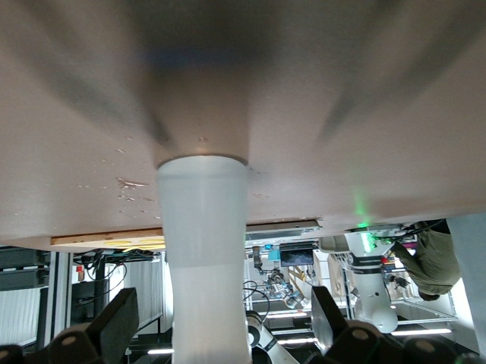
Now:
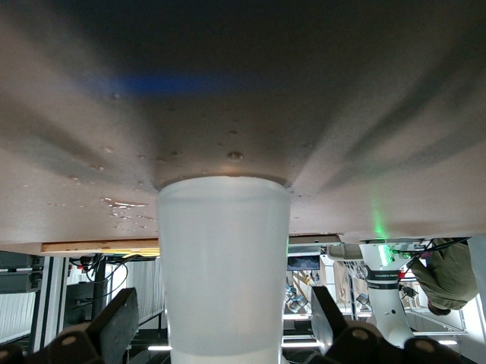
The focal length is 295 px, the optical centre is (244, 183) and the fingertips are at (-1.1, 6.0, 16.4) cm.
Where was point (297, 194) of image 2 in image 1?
[256, 171]
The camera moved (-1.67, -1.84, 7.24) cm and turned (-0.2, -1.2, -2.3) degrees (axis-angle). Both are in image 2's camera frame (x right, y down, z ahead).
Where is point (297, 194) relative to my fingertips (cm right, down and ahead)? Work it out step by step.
Same point in image 1: (256, 171)
Lens distortion: small
With the camera's turn undone = (256, 171) rotated by (0.2, 1.2, 2.3) degrees = (263, 171)
Parallax in x = 263 - 297 = -34 px
Pixels from centre = 263 - 244 = 19 px
Depth = (focal length * move right - pixels from centre * move ahead) / parallax = (295 * (-1.67) - 19 * 7.24) / (-34) = (-492.65 - 137.56) / (-34) = -630.21 / (-34) = 18.5 cm
Right of the camera = (x - centre x) * depth / focal length = (297 - 244) * 18.5 / 295 = 3.3 cm
Down from the camera = (y - centre y) * depth / focal length = (194 - 183) * 18.5 / 295 = 0.7 cm
From the fingertips = (right, down, depth) - fingertips = (3.3, 0.7, 18.5) - (-1.1, 6.0, 16.4) = (4.4, -5.3, 2.1) cm
Would the fingertips close on that exact spot? no
